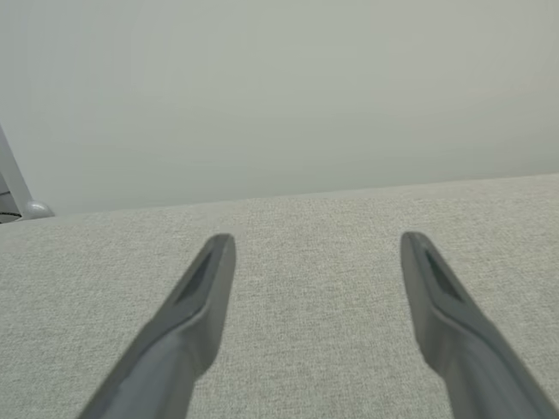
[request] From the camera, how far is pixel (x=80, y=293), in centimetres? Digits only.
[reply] 28
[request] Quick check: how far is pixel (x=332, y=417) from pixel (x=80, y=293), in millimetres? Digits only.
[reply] 187
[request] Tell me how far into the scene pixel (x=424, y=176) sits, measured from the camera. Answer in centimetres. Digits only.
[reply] 62
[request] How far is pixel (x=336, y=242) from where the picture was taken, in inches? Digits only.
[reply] 12
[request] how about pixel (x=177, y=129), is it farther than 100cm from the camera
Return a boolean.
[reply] False
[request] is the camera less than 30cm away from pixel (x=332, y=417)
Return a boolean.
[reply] True
